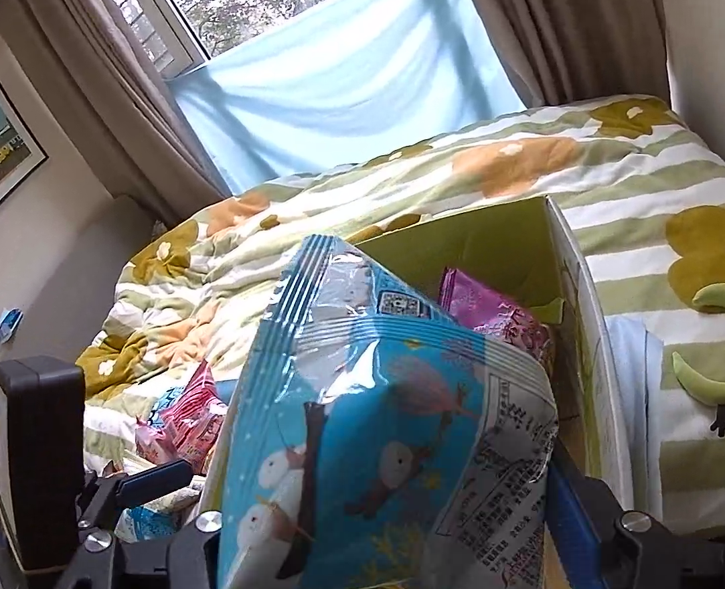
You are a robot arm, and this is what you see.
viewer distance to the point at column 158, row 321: 1130 millimetres.
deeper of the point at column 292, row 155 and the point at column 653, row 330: The point at column 292, row 155.
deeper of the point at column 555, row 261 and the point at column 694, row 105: The point at column 694, row 105.
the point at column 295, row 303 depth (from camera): 107 millimetres.
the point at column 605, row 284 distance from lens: 527 millimetres.
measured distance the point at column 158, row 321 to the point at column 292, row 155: 807 millimetres.
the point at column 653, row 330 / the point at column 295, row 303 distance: 512 millimetres.
